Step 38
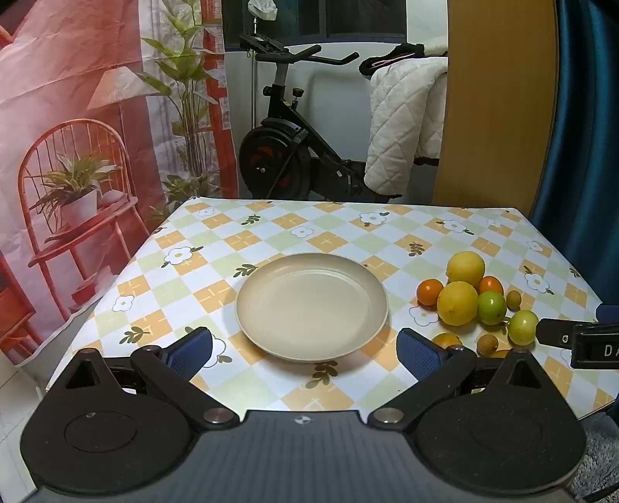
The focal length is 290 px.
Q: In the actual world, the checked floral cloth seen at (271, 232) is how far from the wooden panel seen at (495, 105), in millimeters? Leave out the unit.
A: 664
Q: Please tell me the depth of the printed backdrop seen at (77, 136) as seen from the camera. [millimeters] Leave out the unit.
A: 615
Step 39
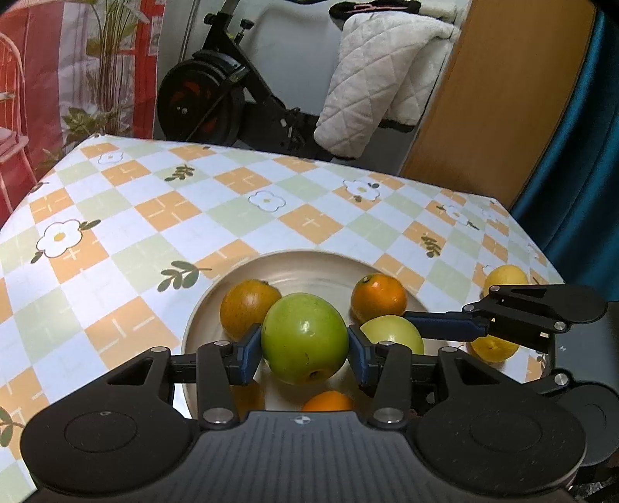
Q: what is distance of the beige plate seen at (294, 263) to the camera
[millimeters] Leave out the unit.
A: 238
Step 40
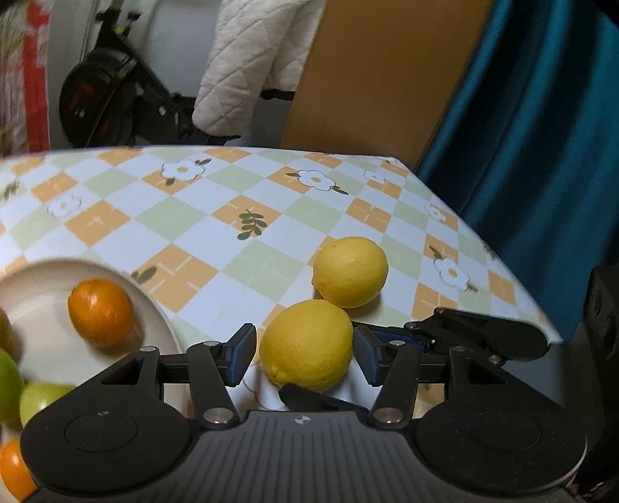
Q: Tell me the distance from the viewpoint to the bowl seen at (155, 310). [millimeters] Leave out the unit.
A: 164
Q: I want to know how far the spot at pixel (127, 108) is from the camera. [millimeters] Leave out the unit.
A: 829
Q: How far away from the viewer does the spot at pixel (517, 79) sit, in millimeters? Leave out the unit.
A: 367
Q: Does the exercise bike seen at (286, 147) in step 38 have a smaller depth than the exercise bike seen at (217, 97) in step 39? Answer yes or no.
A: no
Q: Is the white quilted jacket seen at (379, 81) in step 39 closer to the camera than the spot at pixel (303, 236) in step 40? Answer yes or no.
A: no
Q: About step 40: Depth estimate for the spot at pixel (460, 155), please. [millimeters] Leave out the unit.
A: 526
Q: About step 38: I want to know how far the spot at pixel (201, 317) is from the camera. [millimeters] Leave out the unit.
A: 380
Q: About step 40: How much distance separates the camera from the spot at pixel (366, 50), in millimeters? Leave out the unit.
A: 448
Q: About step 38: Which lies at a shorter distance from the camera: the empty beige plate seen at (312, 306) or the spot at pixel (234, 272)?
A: empty beige plate seen at (312, 306)
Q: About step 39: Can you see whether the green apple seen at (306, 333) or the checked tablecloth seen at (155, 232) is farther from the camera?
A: checked tablecloth
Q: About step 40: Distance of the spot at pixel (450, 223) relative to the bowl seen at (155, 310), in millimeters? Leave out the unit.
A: 437
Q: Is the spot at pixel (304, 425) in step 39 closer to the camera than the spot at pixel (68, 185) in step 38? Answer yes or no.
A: yes
